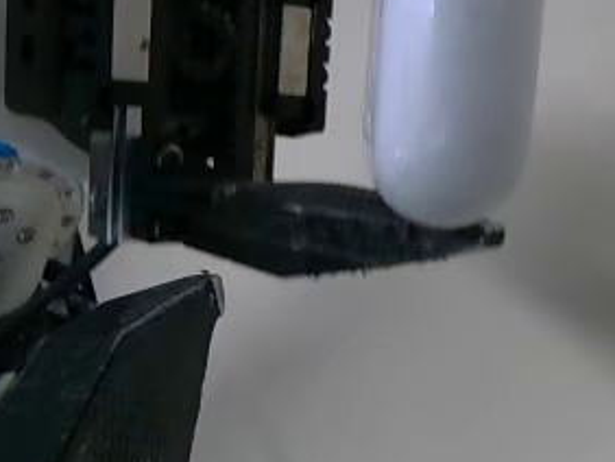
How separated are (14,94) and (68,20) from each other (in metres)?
0.017

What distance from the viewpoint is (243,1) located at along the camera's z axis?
17.6cm

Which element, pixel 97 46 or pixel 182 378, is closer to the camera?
pixel 182 378

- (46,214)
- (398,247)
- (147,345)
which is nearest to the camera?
(147,345)

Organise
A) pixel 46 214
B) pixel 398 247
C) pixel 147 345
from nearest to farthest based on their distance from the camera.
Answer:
1. pixel 147 345
2. pixel 398 247
3. pixel 46 214

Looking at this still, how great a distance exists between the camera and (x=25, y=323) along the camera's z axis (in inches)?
12.08

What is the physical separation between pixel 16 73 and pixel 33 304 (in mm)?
139

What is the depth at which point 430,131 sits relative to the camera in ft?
0.324

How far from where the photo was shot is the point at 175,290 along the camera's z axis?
3.79 inches

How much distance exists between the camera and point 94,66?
0.169m

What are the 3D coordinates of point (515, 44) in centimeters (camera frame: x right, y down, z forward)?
(2.4, -2.2, 9.8)

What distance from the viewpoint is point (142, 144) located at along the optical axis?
0.548ft

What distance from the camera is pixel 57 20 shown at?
0.561ft

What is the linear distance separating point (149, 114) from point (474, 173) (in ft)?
0.276

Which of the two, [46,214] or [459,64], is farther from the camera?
[46,214]

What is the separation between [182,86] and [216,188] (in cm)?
2.3

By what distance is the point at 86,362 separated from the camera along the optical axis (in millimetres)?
77

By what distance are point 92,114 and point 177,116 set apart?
0.051 ft

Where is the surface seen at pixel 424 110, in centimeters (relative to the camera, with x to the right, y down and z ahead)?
(1.4, -1.4, 9.8)

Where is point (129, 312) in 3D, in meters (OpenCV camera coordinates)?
(-0.017, 0.008, 0.087)

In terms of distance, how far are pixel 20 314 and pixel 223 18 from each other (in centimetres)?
16.3

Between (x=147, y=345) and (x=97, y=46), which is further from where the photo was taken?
(x=97, y=46)

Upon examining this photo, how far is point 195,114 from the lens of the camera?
176 mm
